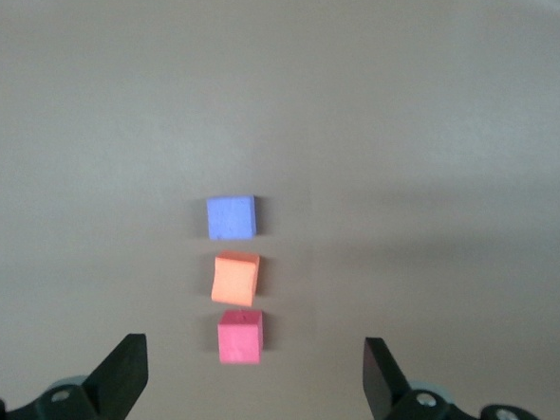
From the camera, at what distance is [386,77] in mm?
547

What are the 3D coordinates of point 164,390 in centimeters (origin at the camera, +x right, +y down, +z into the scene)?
(-19.7, 30.7, 61.5)

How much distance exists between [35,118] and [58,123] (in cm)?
3.7

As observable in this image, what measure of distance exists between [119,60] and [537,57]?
61.8 cm

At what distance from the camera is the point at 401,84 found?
1.795 feet

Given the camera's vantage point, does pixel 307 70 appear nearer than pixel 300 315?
Yes

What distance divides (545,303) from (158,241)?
62.0 cm

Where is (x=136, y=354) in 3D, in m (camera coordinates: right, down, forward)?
(-0.055, 0.055, 0.137)

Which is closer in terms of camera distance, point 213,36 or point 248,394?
point 213,36

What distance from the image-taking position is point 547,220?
559mm

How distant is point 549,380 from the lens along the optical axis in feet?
1.92

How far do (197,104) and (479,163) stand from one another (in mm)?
436

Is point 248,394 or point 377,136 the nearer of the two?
point 377,136

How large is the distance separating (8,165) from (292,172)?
45.5cm

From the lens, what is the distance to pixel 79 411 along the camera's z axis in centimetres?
9.5

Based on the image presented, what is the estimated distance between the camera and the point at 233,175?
0.57m

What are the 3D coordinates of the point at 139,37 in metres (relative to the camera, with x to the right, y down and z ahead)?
(-0.212, -0.260, 0.555)

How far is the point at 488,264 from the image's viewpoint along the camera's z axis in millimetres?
570

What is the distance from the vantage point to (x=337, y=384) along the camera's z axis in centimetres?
60.0

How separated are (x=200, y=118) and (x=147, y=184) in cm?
13.4

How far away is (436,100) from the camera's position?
21.56 inches
